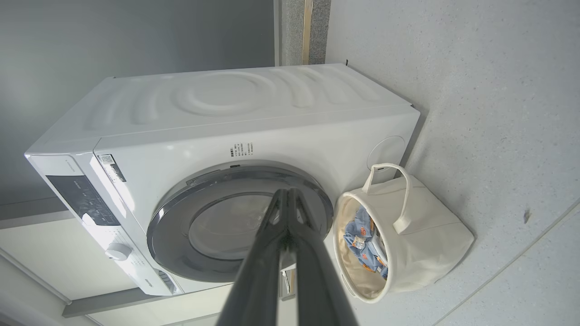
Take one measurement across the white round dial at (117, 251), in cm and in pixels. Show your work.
Real size ≈ 4.9 cm
Edge pixels: (107, 248), (128, 255)
Size in the image = √((128 - 107)² + (255 - 248)²) = 22 px
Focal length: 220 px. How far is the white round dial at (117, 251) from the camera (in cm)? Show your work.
Depth = focal length × real size / size in the image = 220 × 4.9 / 22 = 49.0 cm
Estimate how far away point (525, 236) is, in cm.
30.6
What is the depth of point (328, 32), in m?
0.759
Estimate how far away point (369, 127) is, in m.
0.428
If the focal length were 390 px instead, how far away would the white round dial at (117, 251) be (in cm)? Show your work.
Depth = focal length × real size / size in the image = 390 × 4.9 / 22 = 86.9 cm
